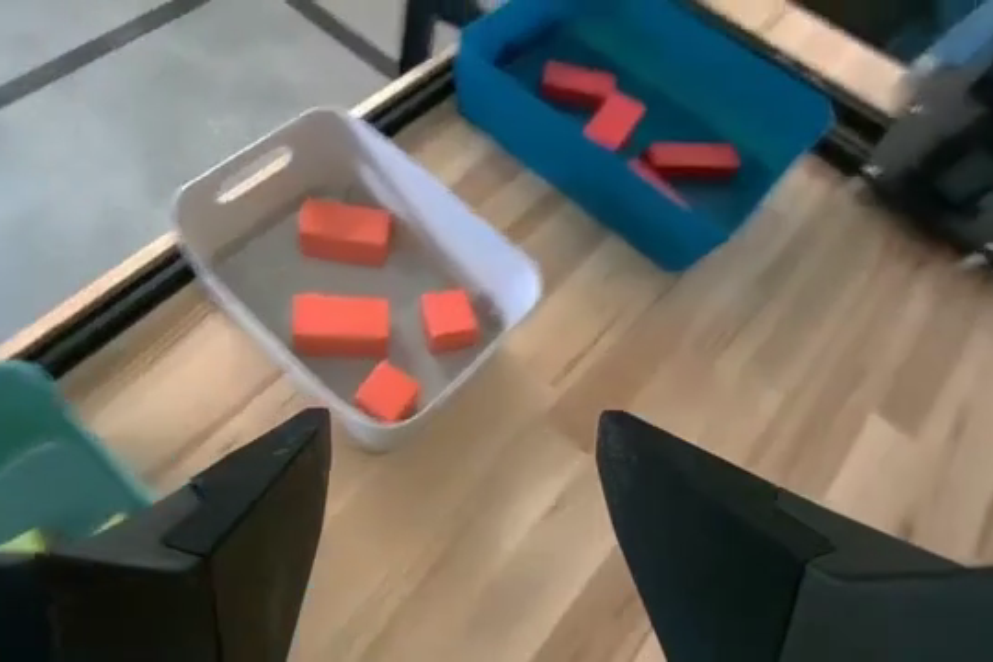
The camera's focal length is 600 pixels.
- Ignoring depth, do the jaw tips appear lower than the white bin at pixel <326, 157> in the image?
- Yes.
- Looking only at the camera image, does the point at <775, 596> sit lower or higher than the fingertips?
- Lower.
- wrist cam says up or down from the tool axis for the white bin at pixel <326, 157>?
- Up.
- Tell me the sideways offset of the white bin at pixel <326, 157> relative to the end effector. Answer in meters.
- Left: 0.077 m.
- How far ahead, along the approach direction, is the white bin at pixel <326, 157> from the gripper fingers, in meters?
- 0.332 m.
